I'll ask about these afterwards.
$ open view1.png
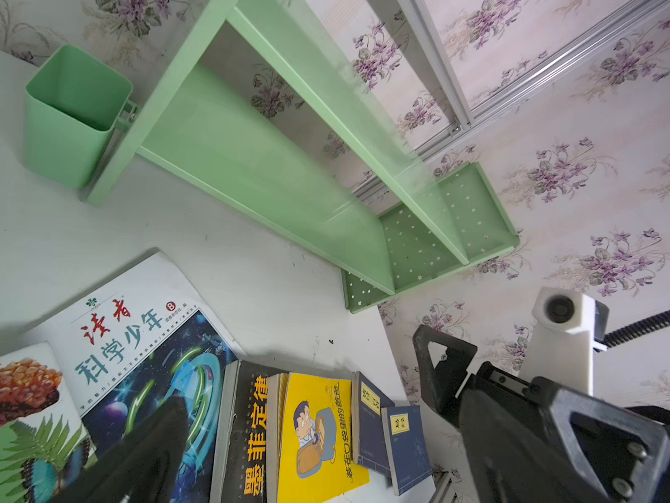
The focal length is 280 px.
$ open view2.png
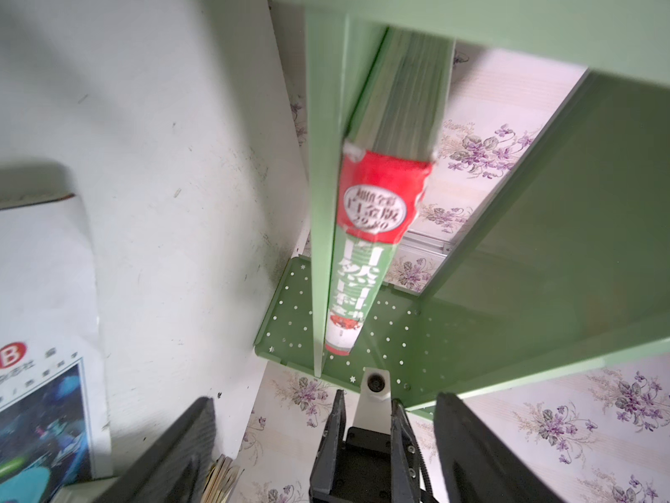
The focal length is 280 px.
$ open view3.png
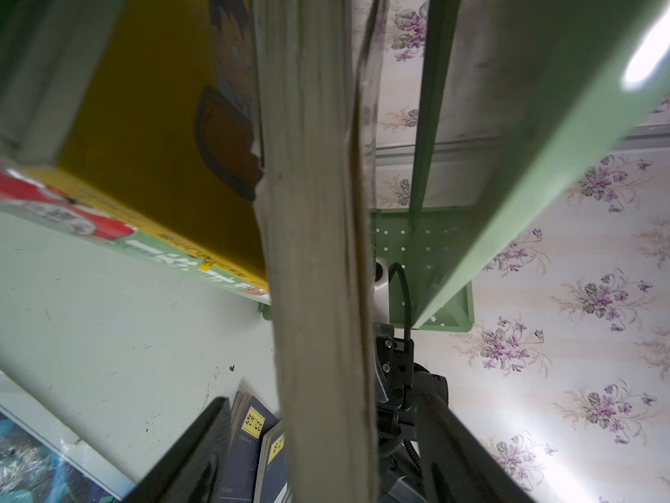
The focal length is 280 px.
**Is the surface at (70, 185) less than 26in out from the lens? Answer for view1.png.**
Yes.

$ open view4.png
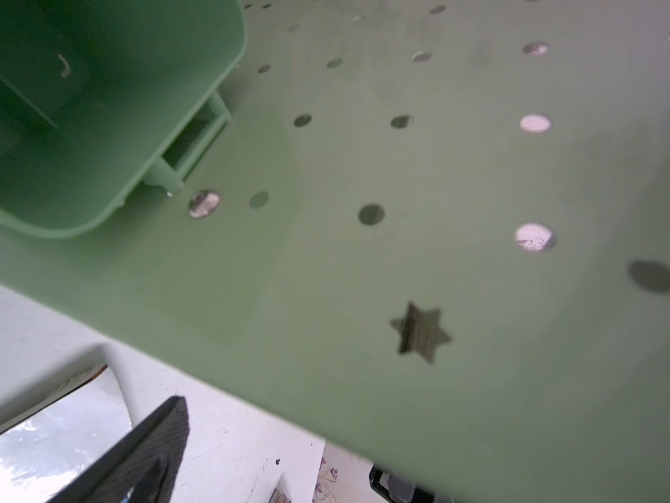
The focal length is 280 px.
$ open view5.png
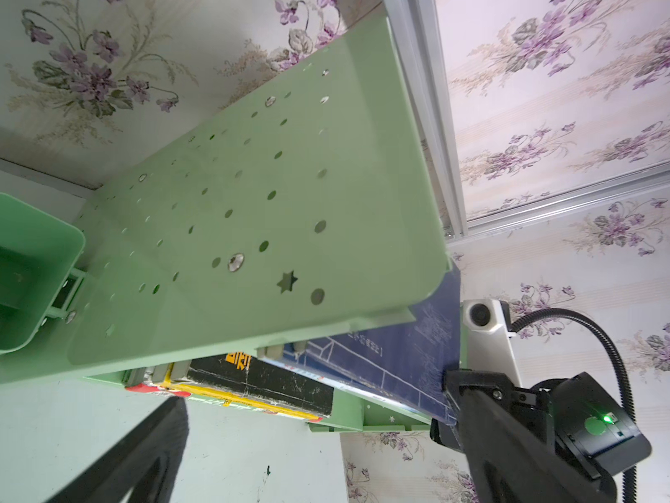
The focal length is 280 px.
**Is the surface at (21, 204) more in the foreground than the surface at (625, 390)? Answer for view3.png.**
Yes.

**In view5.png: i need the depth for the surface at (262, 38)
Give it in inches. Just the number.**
10.1

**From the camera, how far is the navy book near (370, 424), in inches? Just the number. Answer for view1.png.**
20.2

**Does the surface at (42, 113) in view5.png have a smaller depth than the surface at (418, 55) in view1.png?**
Yes.

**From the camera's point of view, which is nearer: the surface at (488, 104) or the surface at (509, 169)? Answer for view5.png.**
surface at (488, 104)

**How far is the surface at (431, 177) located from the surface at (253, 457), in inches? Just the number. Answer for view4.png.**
15.7

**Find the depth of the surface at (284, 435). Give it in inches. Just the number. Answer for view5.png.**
20.5

